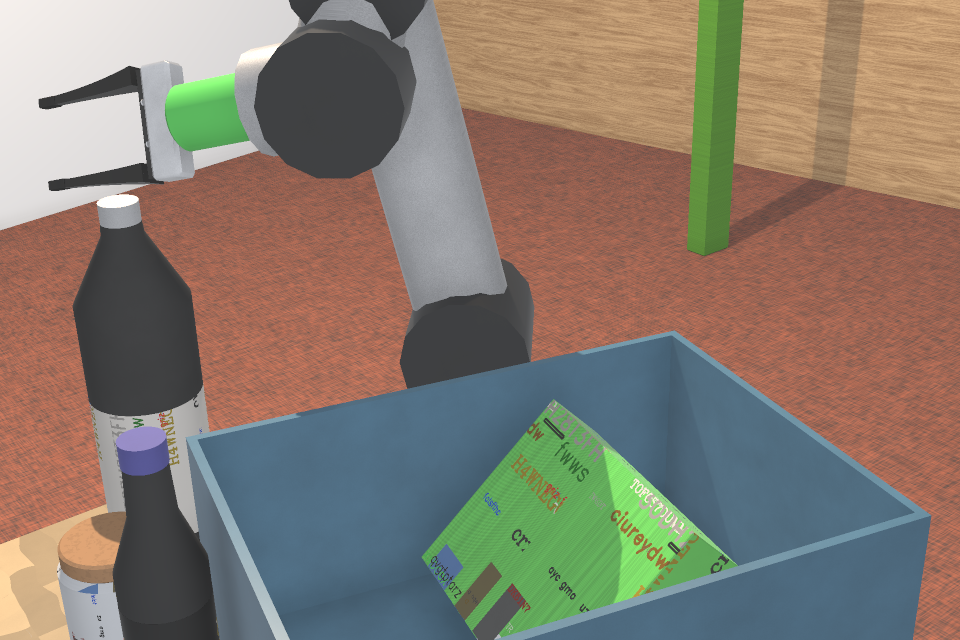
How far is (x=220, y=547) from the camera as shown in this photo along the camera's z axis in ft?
2.691

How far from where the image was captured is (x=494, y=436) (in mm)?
983

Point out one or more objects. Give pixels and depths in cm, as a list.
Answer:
- box [563, 534]: 87.3 cm

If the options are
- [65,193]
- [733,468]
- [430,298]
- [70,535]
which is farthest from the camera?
[65,193]

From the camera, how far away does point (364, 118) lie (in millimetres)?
909

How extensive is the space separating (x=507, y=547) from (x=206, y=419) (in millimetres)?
270

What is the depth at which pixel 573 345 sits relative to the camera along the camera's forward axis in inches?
113.77

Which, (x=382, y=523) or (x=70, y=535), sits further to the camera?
(x=382, y=523)

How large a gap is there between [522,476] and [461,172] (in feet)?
0.834

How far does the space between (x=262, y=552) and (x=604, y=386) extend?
0.977 feet

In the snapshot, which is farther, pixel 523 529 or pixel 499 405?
pixel 499 405

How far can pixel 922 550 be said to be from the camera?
0.783 metres

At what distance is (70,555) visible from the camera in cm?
87.9

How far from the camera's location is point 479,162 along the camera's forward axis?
164.44 inches

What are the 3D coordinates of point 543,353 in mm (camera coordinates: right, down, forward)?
(145, 76, 2855)

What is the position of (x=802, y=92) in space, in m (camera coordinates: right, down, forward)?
(0.995, -0.702, 3.864)

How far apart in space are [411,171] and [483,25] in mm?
3735

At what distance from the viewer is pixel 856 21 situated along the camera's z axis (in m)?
3.676
